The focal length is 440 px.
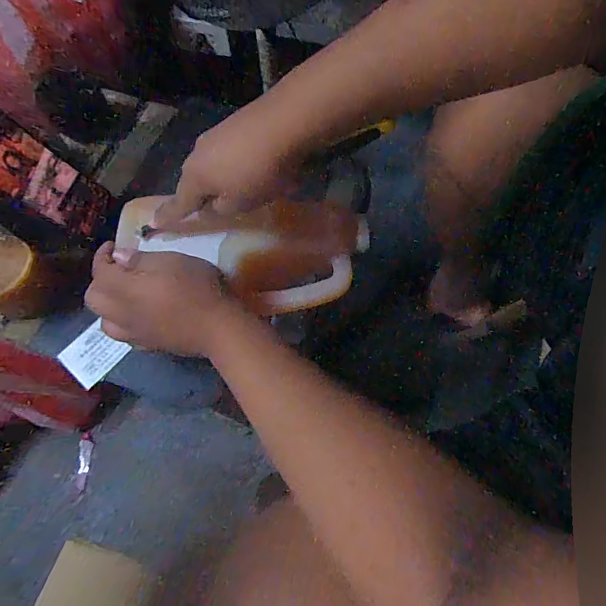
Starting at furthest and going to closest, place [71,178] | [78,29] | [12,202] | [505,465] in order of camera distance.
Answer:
[78,29]
[71,178]
[12,202]
[505,465]

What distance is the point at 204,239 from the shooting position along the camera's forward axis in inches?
16.83

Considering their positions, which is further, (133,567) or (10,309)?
(133,567)

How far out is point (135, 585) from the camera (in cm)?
59.8

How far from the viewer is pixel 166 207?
1.276 ft

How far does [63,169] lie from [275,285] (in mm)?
273

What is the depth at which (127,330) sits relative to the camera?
40.2cm

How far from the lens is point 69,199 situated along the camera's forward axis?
0.50 metres

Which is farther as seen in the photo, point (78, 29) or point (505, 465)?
point (78, 29)

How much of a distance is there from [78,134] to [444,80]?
1.642ft

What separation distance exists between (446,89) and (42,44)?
53.9 cm

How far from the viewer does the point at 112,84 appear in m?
0.61

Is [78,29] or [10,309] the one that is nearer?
[10,309]

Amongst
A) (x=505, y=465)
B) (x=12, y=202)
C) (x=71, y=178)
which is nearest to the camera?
(x=505, y=465)

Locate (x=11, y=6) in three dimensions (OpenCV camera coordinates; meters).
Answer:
(-0.374, -0.383, 0.550)

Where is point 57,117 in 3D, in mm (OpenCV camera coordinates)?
(-331, -254, 592)

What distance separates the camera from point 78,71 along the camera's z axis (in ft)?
1.95

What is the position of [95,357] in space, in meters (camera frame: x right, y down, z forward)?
(-0.220, 0.054, 0.491)

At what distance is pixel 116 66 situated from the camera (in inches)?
24.54

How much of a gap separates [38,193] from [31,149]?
0.04m

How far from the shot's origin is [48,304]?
0.50 meters

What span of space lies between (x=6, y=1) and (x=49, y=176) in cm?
28.1

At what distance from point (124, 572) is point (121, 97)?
0.63 meters
